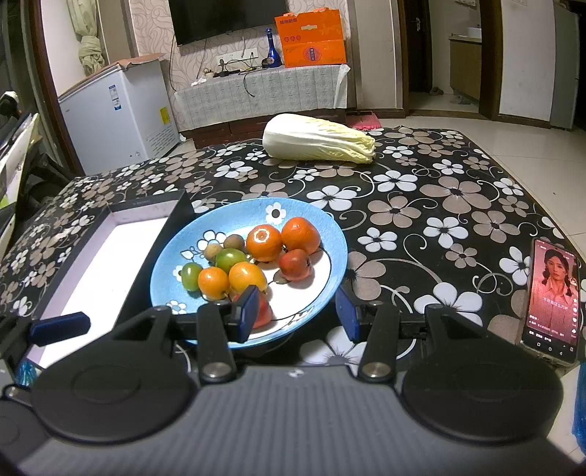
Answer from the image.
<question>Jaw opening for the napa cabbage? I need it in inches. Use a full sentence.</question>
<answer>In reality, the napa cabbage is 3.0 in wide.</answer>
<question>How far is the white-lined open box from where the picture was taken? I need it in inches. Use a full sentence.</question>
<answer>By my estimate, the white-lined open box is 12.7 in from the camera.</answer>
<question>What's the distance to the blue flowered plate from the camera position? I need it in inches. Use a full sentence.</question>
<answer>Relative to the camera, the blue flowered plate sits at a depth of 11.2 in.</answer>
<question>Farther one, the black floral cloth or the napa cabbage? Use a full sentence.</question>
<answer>In terms of distance to the camera, between the black floral cloth and the napa cabbage the larger belongs to the napa cabbage.</answer>
